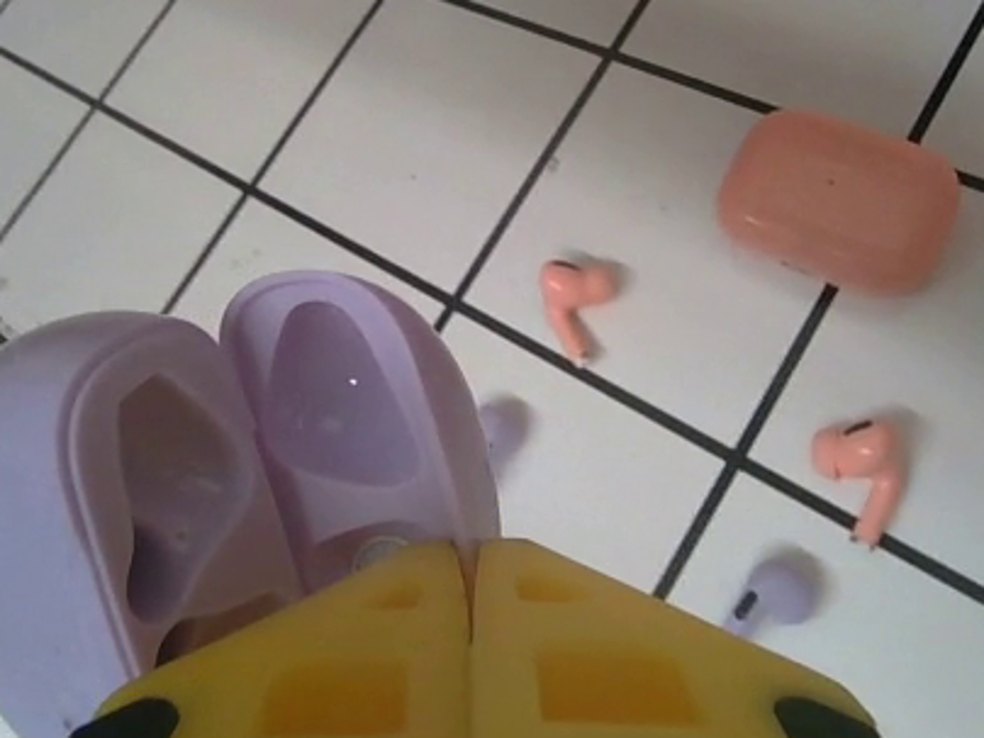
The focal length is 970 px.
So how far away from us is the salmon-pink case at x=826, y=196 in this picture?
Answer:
26 centimetres
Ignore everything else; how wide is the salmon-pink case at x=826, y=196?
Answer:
6 centimetres
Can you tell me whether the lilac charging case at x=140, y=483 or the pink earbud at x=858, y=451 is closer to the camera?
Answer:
The lilac charging case
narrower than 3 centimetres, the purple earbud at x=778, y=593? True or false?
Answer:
True
